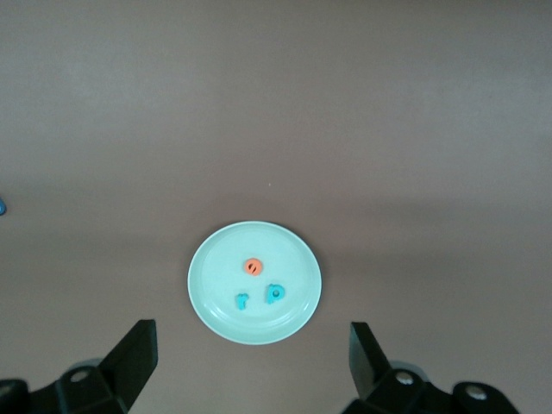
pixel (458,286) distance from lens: 52.0 centimeters
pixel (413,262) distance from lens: 51.2 centimeters
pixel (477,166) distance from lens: 48.0 centimeters
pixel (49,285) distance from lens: 52.2 centimeters
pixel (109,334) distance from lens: 54.0 centimeters
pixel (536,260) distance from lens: 51.1 centimeters
